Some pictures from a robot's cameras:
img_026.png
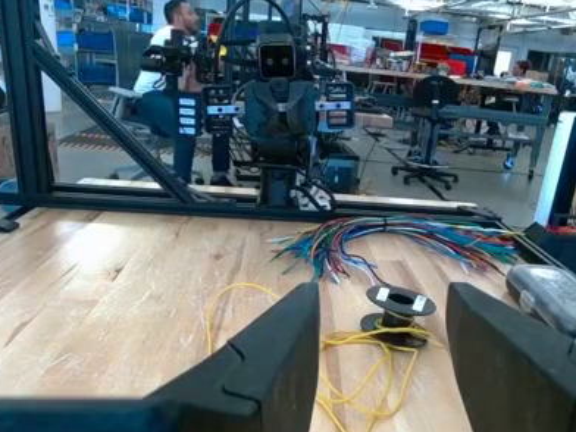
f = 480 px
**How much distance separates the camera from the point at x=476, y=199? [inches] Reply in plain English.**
It's about 144.7 in away.

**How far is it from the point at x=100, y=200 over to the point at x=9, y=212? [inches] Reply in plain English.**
4.8 in or so.

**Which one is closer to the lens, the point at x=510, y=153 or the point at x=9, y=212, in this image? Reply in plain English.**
The point at x=9, y=212 is closest.

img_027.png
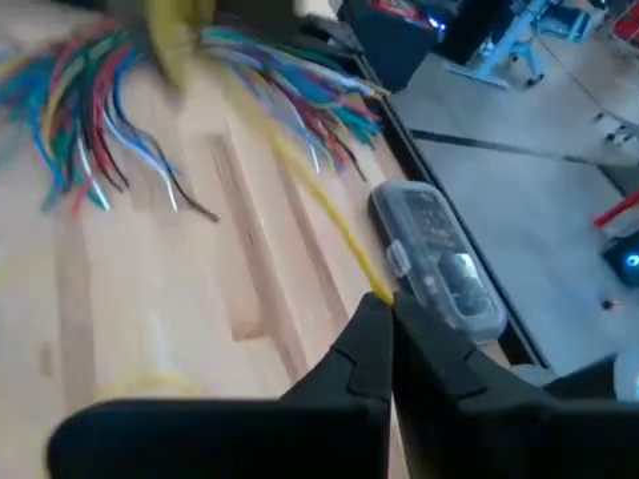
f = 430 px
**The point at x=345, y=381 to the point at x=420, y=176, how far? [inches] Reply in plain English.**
15.5 in

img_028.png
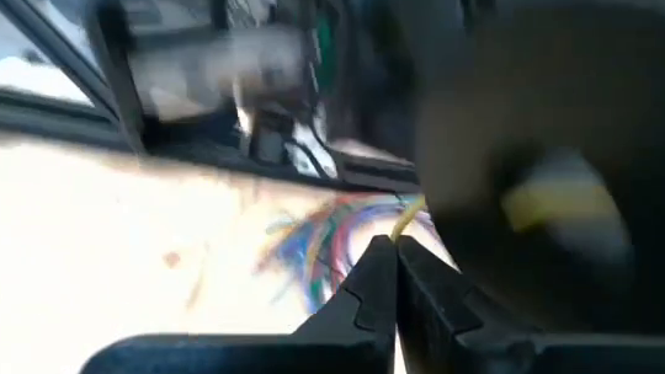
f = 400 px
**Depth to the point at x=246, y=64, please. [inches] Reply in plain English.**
4.2 in, roughly.

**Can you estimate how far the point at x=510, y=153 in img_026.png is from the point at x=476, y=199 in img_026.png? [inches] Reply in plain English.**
Around 51.6 in, point to point.

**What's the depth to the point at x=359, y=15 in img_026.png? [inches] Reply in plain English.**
It's roughly 188.5 in from the lens.

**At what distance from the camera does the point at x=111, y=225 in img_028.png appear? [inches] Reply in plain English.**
About 14.4 in.

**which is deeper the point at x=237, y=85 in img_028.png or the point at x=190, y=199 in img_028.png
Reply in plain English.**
The point at x=190, y=199 in img_028.png, by depth.

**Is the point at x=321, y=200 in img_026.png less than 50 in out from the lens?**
yes

